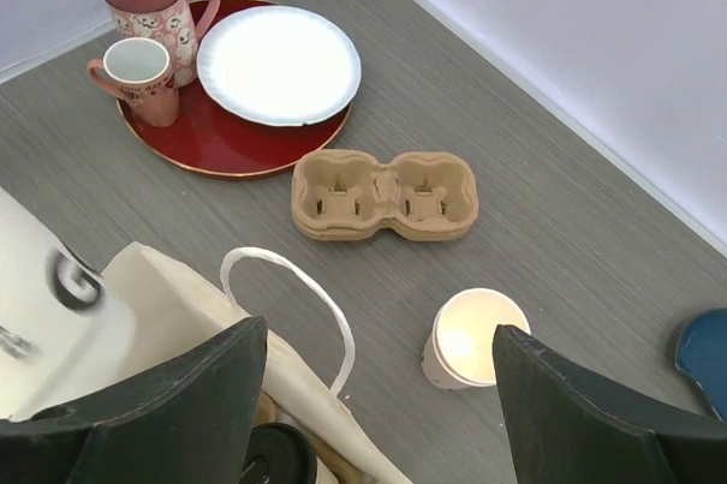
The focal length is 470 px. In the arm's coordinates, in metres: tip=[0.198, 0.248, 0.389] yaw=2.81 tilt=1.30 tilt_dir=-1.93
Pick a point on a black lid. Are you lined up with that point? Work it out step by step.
Black lid: pixel (279, 474)
Where the gripper would land if it went straight down: (349, 408)
Offset right in the picture ≈ -0.044 m
Offset up in the picture ≈ -0.034 m
Picture right, in the arm's axes = (cos(yaw), sin(yaw)) = (cos(2.81), sin(2.81)) = (-0.946, 0.326)
Picture up, in the arm's axes = (-sin(yaw), cos(yaw)) = (-0.326, -0.946)
Move = offset right × picture right + offset up × picture up = -0.044 × (-0.946, 0.326) + (-0.034) × (-0.326, -0.946) = (0.053, 0.018) m
New position = tip + move = (0.198, 0.248) + (0.053, 0.018) = (0.251, 0.266) m
Length of the move = √(0.053² + 0.018²) = 0.056 m
Lined up (within 0.02 m)? 0.056 ≥ 0.02, so no
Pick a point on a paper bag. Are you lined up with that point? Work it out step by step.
Paper bag: pixel (180, 309)
Where the gripper would land if it went straight down: (349, 408)
Offset right in the picture ≈ -0.117 m
Offset up in the picture ≈ 0.067 m
Picture right, in the arm's axes = (cos(yaw), sin(yaw)) = (cos(2.81), sin(2.81)) = (-0.946, 0.326)
Picture up, in the arm's axes = (-sin(yaw), cos(yaw)) = (-0.326, -0.946)
Move = offset right × picture right + offset up × picture up = -0.117 × (-0.946, 0.326) + 0.067 × (-0.326, -0.946) = (0.089, -0.102) m
New position = tip + move = (0.198, 0.248) + (0.089, -0.102) = (0.287, 0.146) m
Length of the move = √(0.089² + (-0.102)²) = 0.135 m
Lined up (within 0.02 m)? 0.135 ≥ 0.02, so no
